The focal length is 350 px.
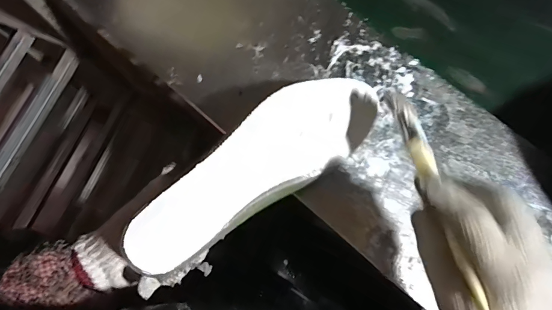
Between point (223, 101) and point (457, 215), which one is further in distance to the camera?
point (223, 101)

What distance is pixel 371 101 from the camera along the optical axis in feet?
1.113

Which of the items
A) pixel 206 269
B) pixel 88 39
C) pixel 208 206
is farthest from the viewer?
pixel 88 39

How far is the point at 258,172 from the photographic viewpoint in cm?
29.9

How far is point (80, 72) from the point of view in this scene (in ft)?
2.810

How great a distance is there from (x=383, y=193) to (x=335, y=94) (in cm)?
12.0

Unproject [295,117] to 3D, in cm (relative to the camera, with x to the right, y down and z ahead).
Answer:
(1.7, -3.4, 30.8)

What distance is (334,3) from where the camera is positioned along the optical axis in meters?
0.432

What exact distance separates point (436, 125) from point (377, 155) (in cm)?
7.7

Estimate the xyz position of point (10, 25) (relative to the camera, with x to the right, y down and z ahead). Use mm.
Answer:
(-510, -249, 664)

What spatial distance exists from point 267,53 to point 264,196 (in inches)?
7.50

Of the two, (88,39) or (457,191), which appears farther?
(88,39)

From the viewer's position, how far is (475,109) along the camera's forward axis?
1.301 ft

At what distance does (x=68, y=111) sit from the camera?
2.590ft

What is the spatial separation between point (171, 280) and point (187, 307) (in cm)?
2.8

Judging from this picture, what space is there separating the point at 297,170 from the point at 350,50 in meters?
0.190

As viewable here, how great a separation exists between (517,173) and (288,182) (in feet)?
0.859

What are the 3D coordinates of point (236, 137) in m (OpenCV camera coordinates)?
(-0.034, -0.015, 0.296)

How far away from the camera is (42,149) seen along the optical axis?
0.781 metres

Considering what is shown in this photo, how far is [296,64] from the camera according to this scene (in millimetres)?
407

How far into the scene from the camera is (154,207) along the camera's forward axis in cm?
27.6

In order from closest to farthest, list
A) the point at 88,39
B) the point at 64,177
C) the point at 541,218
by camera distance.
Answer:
the point at 541,218, the point at 88,39, the point at 64,177

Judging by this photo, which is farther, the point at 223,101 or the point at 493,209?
the point at 223,101
